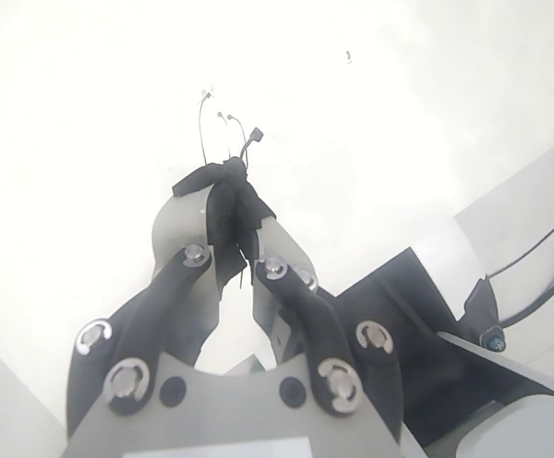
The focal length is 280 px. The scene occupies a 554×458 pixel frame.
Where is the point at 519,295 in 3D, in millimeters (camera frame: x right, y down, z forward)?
(920, 236, 1276)

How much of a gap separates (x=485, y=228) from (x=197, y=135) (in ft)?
4.033

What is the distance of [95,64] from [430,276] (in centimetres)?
77.7

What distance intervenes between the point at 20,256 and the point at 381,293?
70.8cm

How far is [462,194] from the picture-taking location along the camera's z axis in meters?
0.343

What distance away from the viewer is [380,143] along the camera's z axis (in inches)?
12.14

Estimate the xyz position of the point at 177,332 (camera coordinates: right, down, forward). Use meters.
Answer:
(-0.028, 0.028, 0.078)

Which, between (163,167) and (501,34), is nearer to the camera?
(163,167)

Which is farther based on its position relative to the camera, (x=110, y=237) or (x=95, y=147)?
(x=110, y=237)

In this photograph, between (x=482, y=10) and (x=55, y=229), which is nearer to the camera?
(x=55, y=229)

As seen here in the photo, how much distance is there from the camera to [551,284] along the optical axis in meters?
1.292

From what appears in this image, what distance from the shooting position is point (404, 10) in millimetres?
279

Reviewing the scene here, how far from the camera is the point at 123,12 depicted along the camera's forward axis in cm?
22.3

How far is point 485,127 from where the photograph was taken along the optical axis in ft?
1.079

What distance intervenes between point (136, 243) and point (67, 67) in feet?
0.606

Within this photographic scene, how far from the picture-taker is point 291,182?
0.979 ft

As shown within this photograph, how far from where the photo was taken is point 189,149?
26.8 cm
